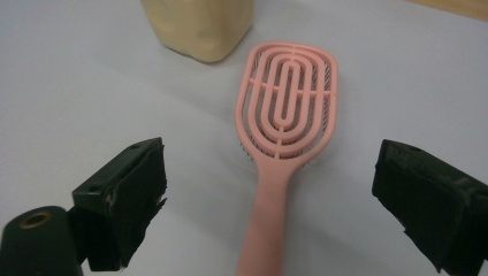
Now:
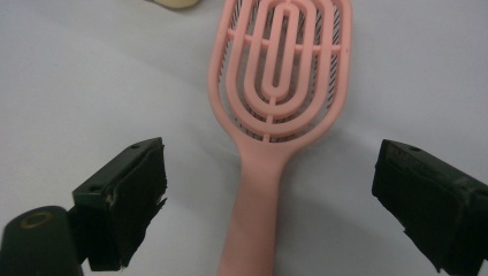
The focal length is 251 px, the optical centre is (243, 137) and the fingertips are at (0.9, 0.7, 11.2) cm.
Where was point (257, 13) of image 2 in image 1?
[269, 67]
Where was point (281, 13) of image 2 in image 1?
[287, 68]
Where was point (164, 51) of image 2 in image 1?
[197, 93]
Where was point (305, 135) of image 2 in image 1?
[306, 153]
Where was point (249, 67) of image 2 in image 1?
[264, 105]
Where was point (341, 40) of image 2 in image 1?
[330, 87]
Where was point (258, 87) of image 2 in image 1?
[271, 119]
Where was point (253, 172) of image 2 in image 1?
[267, 181]
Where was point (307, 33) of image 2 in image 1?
[306, 82]
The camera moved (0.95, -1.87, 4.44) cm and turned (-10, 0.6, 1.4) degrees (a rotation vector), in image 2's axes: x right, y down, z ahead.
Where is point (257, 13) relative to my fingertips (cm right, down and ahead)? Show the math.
In image 1: (269, 67)
Lens distortion: small
With the camera's turn undone = (269, 67) rotated by (10, -0.6, -1.4) degrees = (266, 16)
Disparity in x = 266 − 257 = 9 px, too small to triangulate
Depth ≈ 14.7 cm
Right of the camera = (x − centre x) × depth ÷ focal length = (257 − 243) × 14.7 ÷ 251 = 0.8 cm
Down from the camera = (y − centre y) × depth ÷ focal length = (13 − 137) × 14.7 ÷ 251 = -7.3 cm
From the fingertips = (right, down, depth) − fingertips = (0.8, -7.3, 14.7) − (0.9, 0.7, 11.2) = (-0.1, -8.0, 3.5) cm
Between the fingers? no
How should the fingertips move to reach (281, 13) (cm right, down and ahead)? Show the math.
In image 1: (287, 68)
Lens distortion: small
With the camera's turn undone = (287, 68) rotated by (10, -0.6, -1.4) degrees = (285, 17)
Disparity in x = 285 − 281 = 4 px, too small to triangulate
Depth ≈ 14.3 cm
Right of the camera = (x − centre x) × depth ÷ focal length = (281 − 243) × 14.3 ÷ 251 = 2.2 cm
Down from the camera = (y − centre y) × depth ÷ focal length = (13 − 137) × 14.3 ÷ 251 = -7.1 cm
From the fingertips = (right, down, depth) − fingertips = (2.2, -7.1, 14.3) − (0.9, 0.7, 11.2) = (1.3, -7.8, 3.1) cm
Between the fingers? no
